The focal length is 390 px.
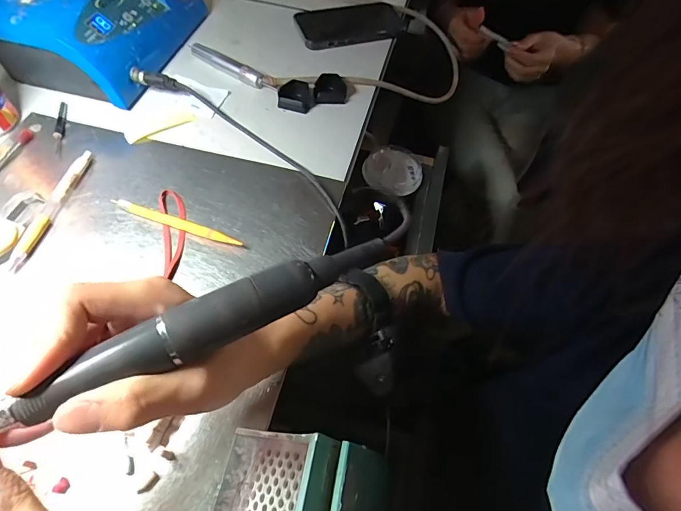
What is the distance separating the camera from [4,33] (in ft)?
1.32

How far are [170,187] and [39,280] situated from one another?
13.7 cm

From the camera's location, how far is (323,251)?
364mm

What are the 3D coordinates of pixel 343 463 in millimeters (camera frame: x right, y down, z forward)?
(1, 117, 219)

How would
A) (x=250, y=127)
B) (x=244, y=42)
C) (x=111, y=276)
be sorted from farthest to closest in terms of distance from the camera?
(x=244, y=42) > (x=250, y=127) > (x=111, y=276)

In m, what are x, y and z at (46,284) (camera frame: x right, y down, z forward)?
(-0.246, 0.024, 0.327)

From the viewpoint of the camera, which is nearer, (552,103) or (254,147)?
(254,147)

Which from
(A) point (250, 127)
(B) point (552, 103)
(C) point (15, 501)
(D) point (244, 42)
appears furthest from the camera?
(B) point (552, 103)

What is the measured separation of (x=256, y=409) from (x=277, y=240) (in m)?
0.15

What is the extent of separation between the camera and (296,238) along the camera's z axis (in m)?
0.37

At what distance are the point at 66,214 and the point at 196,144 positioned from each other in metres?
0.14

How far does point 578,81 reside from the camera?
876mm

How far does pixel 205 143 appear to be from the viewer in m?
0.43

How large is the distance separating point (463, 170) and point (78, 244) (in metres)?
0.64

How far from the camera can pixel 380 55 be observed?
57.7 centimetres

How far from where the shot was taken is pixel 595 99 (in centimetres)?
88.7

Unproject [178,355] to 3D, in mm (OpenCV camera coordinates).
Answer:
(-73, 45, 176)

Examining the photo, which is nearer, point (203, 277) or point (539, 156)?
point (203, 277)

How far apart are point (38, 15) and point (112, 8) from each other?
0.07 meters

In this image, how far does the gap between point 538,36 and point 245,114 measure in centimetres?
48.1

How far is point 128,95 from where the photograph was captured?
1.461 ft

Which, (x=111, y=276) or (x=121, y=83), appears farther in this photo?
(x=121, y=83)

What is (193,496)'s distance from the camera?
0.844 ft
